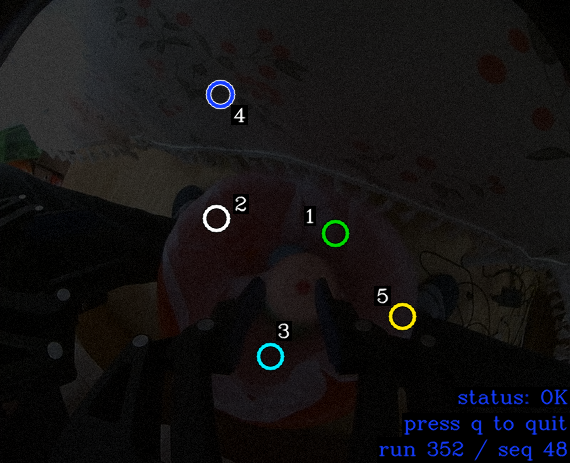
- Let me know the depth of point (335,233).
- ~29.7 cm
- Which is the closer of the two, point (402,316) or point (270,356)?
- Point (402,316)
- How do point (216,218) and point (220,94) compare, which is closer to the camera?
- Point (220,94)
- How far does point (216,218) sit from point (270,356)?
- ~24.7 cm
